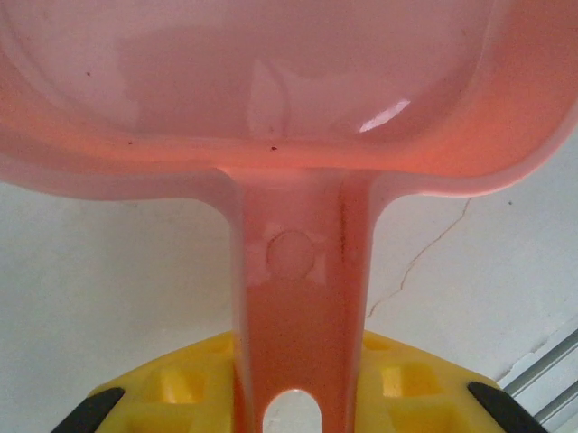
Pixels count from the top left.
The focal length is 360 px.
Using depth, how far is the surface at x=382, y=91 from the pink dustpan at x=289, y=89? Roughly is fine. 0.03 metres
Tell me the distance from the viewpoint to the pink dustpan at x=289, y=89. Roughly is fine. 0.09 metres
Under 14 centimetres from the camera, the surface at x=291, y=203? Yep
